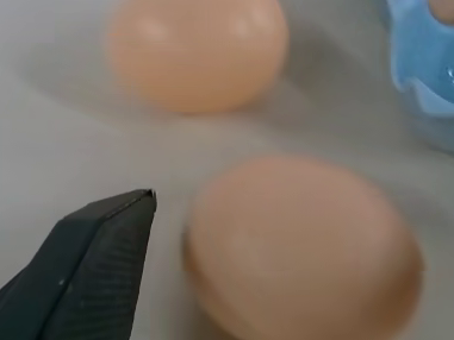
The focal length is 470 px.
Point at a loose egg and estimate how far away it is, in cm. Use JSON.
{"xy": [302, 253], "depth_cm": 8.0}
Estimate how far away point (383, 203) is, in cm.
9.5
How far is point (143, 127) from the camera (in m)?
0.129
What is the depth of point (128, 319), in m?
0.081
